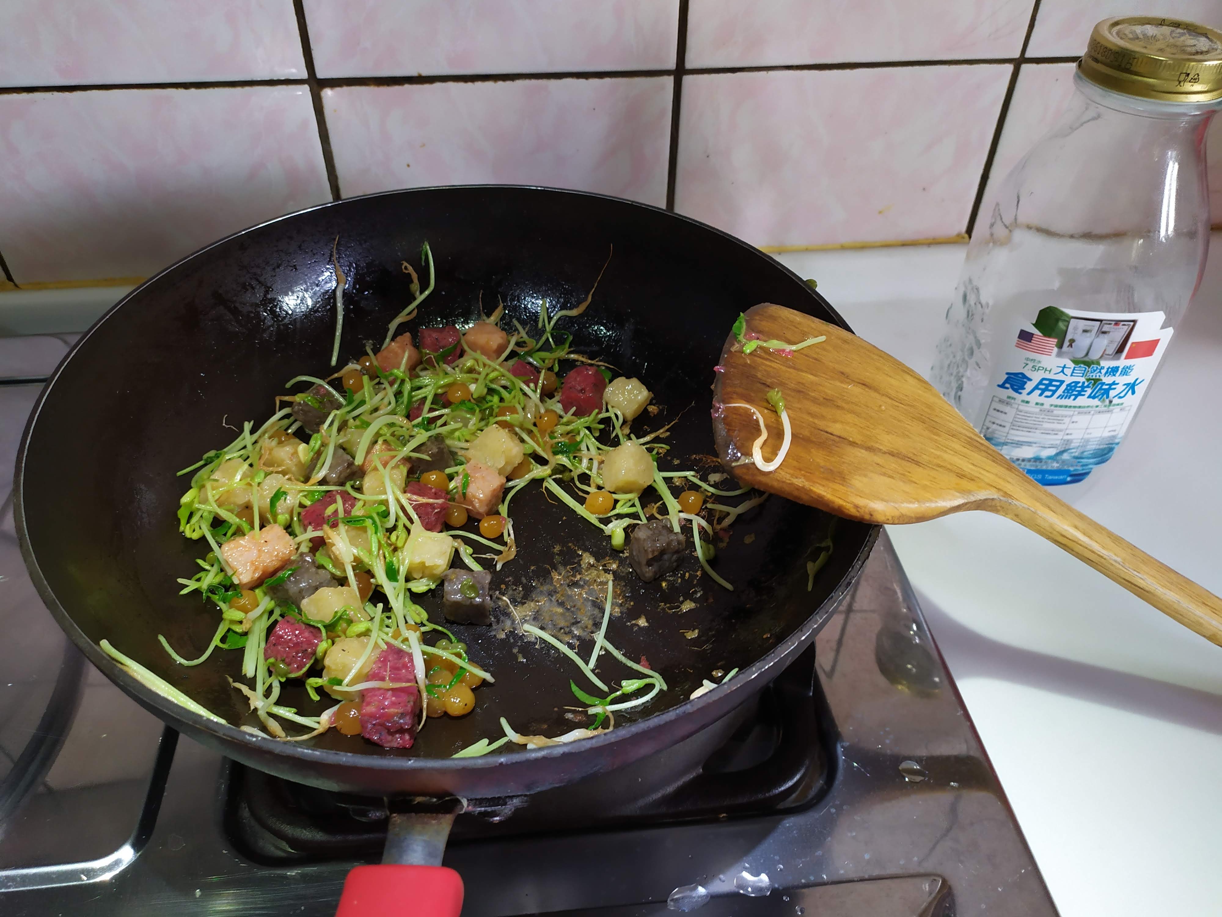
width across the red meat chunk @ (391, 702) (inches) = 0.8
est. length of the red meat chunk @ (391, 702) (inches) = 1.4
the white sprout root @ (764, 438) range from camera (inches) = 14.5
